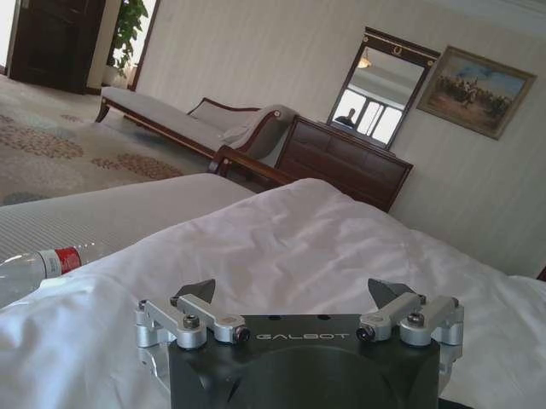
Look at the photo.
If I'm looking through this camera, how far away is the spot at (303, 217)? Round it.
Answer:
38 inches
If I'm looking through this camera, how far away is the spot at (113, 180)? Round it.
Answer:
88 inches
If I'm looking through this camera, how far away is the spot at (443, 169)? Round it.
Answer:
126 inches
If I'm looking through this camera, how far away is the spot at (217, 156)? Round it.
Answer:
70 inches
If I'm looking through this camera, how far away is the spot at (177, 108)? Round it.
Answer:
148 inches
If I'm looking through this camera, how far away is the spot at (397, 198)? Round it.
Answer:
133 inches
